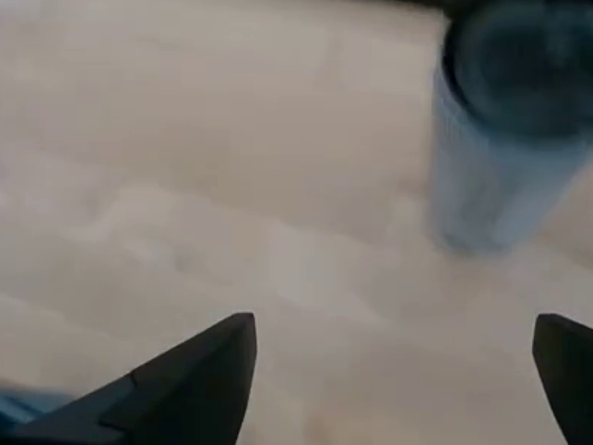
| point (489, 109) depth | 12.6 centimetres |
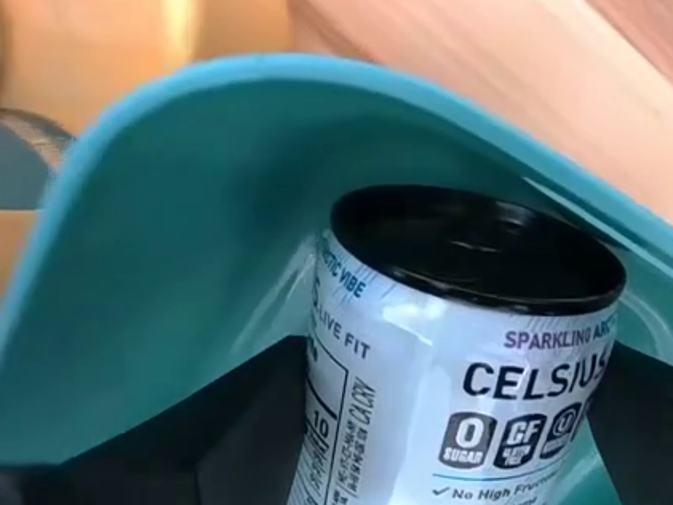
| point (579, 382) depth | 8.0 centimetres |
